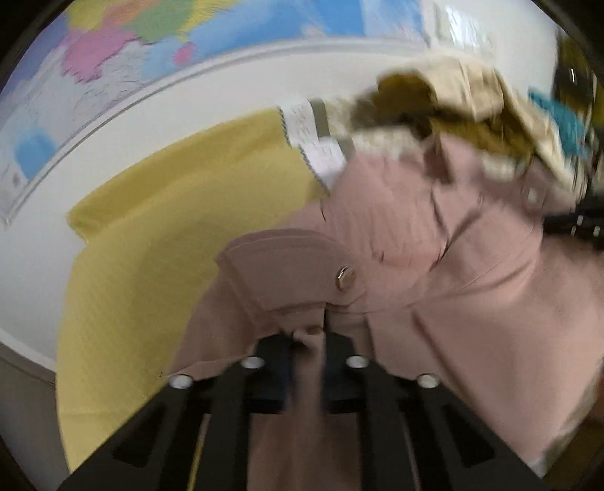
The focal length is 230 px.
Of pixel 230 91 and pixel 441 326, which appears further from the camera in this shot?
pixel 230 91

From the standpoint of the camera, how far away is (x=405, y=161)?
23.3 centimetres

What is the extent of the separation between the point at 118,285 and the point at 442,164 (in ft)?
1.315

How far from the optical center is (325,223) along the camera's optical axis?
164 mm

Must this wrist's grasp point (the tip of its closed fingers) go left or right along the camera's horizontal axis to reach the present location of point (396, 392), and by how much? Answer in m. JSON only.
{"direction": "right", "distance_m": 0.031}

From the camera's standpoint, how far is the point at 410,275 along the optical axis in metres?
0.159

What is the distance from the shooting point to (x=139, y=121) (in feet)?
0.746

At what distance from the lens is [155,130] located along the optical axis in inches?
9.88

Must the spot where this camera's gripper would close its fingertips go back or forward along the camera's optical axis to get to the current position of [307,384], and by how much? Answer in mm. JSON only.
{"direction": "back", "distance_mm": 39}

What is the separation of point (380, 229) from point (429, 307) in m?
0.067

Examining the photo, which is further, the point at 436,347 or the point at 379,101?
the point at 379,101

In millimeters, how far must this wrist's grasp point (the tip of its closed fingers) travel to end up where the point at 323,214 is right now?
78

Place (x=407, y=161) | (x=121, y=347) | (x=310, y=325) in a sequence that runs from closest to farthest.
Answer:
1. (x=310, y=325)
2. (x=121, y=347)
3. (x=407, y=161)

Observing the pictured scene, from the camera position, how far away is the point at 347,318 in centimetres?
13.5

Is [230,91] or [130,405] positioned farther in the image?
[230,91]

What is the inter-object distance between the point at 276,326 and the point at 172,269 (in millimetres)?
151

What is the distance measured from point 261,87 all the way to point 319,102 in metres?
0.096

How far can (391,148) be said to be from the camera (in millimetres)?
269

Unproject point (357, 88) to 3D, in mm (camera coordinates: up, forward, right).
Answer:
(286, 307, 94)

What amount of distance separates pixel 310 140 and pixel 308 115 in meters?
0.042

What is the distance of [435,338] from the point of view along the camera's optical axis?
0.125 m

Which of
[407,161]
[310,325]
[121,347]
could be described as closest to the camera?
[310,325]

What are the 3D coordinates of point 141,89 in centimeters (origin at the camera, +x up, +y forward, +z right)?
(23.1, 19.5, -22.2)

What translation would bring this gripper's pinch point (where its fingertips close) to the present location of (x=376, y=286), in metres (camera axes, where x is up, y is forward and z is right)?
(0.015, 0.017, 0.050)

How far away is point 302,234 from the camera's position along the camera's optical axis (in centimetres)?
12.6

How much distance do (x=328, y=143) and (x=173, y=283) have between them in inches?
9.87

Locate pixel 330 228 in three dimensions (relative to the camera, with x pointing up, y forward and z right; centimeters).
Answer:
(2.0, 16.2, 2.0)
